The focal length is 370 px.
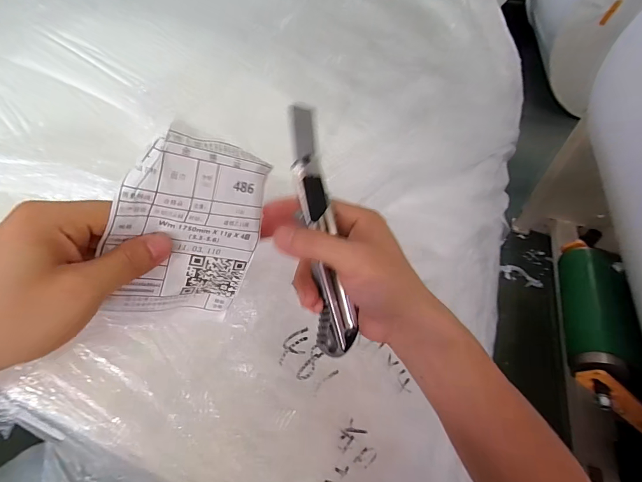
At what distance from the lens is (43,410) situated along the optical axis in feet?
0.748

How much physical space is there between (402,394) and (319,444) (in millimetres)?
120

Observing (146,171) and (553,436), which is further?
(553,436)

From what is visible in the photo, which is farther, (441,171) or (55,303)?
(441,171)

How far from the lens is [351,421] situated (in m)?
0.347

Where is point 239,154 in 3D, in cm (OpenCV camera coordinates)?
(-5.3, -5.6, 23.9)

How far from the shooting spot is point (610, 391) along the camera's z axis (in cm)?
95.1

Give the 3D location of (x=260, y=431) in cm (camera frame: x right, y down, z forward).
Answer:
(-4.6, 14.7, 28.4)

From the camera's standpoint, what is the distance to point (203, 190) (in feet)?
0.739

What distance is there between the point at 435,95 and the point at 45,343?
25.27 inches

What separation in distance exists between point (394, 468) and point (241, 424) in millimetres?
197

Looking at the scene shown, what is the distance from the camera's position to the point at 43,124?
1.073 ft

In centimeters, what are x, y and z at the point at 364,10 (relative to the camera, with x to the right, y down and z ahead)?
(8.0, -42.1, 67.1)

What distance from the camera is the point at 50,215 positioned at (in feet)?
0.612

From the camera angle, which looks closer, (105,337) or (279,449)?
(105,337)

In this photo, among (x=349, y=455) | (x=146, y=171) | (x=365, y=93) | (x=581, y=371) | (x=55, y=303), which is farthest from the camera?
(x=581, y=371)

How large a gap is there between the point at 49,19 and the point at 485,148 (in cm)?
74.1

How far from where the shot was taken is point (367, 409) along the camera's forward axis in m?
0.366

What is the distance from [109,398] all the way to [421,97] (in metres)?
0.570

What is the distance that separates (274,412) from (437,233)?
1.097 ft

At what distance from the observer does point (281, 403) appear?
0.977 feet

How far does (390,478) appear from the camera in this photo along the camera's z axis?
37.3cm

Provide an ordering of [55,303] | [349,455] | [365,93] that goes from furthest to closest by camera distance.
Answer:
1. [365,93]
2. [349,455]
3. [55,303]
